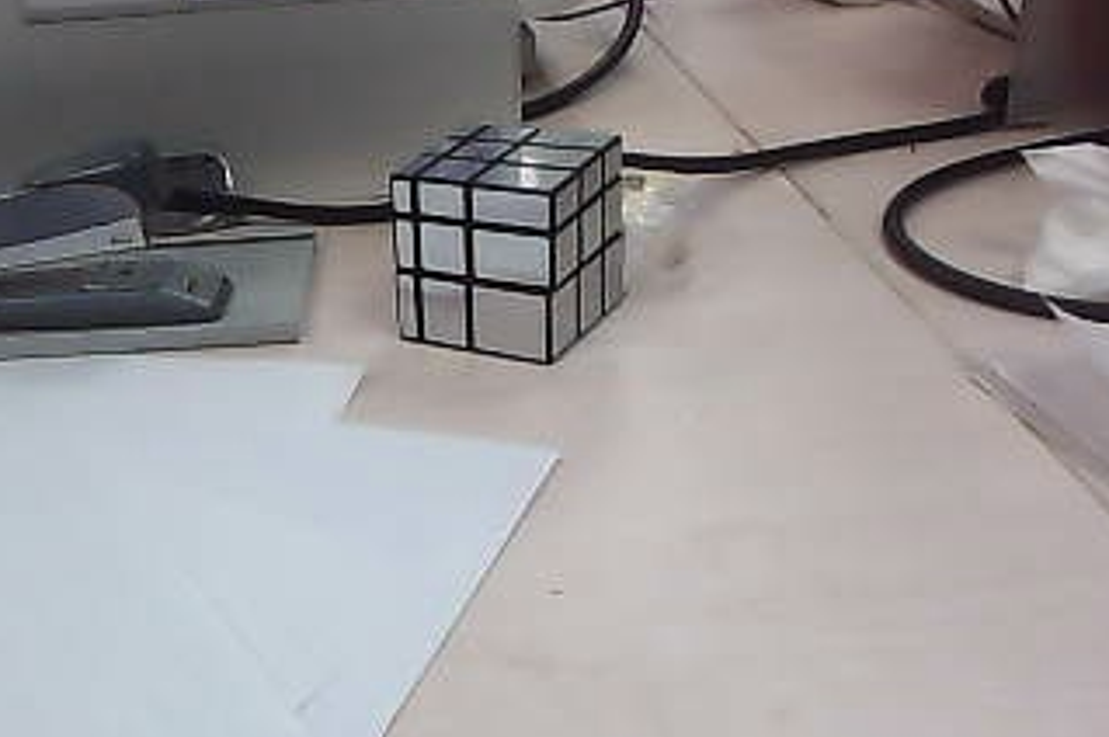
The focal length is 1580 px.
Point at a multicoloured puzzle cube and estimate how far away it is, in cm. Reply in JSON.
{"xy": [502, 213], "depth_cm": 48.3}
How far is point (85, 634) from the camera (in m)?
0.393
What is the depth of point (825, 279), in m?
0.540
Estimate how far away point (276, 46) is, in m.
0.607
